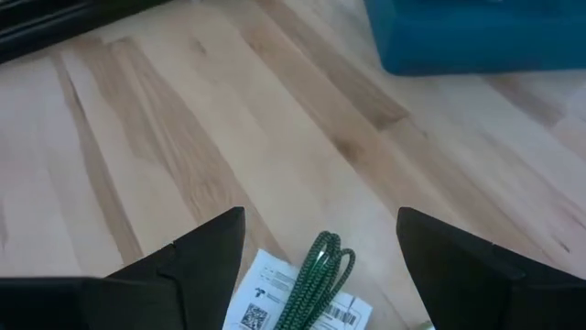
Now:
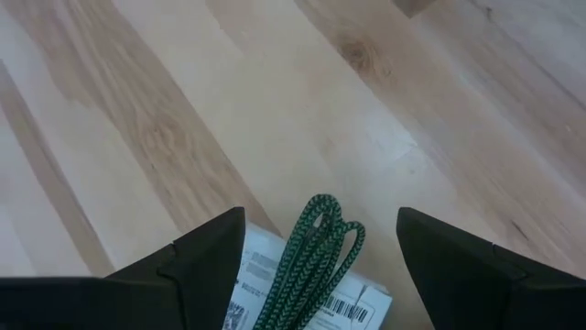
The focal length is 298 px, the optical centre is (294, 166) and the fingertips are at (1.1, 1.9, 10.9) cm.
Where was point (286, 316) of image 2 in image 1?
[298, 318]
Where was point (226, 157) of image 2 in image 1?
[254, 207]
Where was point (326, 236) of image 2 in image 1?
[330, 257]
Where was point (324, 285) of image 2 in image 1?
[327, 295]
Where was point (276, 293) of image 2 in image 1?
[293, 301]
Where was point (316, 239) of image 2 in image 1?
[322, 260]
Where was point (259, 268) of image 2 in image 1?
[280, 282]
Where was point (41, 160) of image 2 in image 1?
[106, 199]
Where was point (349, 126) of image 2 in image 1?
[341, 193]
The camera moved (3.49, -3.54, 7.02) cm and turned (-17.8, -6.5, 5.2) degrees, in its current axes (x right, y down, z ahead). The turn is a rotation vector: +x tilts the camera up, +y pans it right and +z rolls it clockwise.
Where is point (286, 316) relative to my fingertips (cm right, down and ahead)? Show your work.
Match in image 1: (298, 318)
Lens distortion: small
Corrected for the turn = (298, 318) rotated by (17.8, 6.5, -5.2) degrees = (339, 213)
Shift in y = 213 - 316 = -103 px
Pixels from centre = 213 - 166 = 47 px
Depth = (focal length * move down - pixels from centre * move ahead) / shift = (298 * (-3.54) - 47 * 7.02) / (-103) = (-1054.92 - 329.94) / (-103) = -1384.86 / (-103) = 13.4 cm
Right of the camera = (x - centre x) * depth / focal length = (286 - 294) * 13.4 / 298 = -0.4 cm
Down from the camera = (y - centre y) * depth / focal length = (316 - 166) * 13.4 / 298 = 6.7 cm
From the fingertips = (right, down, depth) - fingertips = (-0.4, 6.7, 13.4) - (1.1, 1.9, 10.9) = (-1.5, 4.8, 2.5) cm
Between the fingers? no
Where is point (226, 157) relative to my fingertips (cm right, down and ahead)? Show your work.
Match in image 1: (254, 207)
Lens distortion: small
Corrected for the turn = (254, 207) rotated by (17.8, 6.5, -5.2) degrees = (288, 116)
Shift in x = 288 - 226 = 62 px
Pixels from centre = 288 - 294 = -6 px
Depth = (focal length * move right - pixels from centre * move ahead) / shift = (298 * 3.49 - (-6) * 7.02) / 62 = (1040.02 - (-42.12)) / 62 = 1082.14 / 62 = 17.5 cm
Right of the camera = (x - centre x) * depth / focal length = (226 - 294) * 17.5 / 298 = -4.0 cm
Down from the camera = (y - centre y) * depth / focal length = (157 - 166) * 17.5 / 298 = -0.5 cm
From the fingertips = (right, down, depth) - fingertips = (-4.0, -0.5, 17.5) - (1.1, 1.9, 10.9) = (-5.1, -2.4, 6.6) cm
Between the fingers? no
